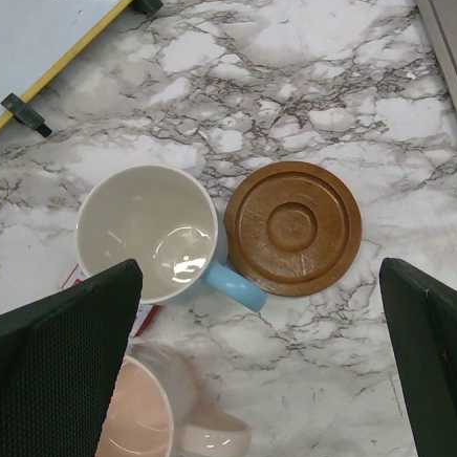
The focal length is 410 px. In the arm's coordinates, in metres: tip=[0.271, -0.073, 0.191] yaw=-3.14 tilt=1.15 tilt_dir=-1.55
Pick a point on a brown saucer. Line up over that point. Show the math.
Brown saucer: at (294, 226)
Spot straight below the gripper: (277, 303)
Error right in the image ≈ 0.014 m
Error up in the image ≈ 0.060 m
Image right, in the arm's axes = (cos(yaw), sin(yaw)) = (cos(-3.14), sin(-3.14)) = (-1.000, -0.002)
Image up, in the arm's axes = (-sin(yaw), cos(yaw)) = (0.002, -1.000)
Move = error right × image right + error up × image up = 0.014 × (-1.000, -0.002) + 0.060 × (0.002, -1.000) = (-0.014, -0.060) m
Goal = tip + move = (0.271, -0.073) + (-0.014, -0.060) = (0.257, -0.133) m
Length of the move = √((-0.014)² + (-0.060)²) = 0.062 m
Lined up before moving (within 0.02 m)? 0.062 ≥ 0.02, so no
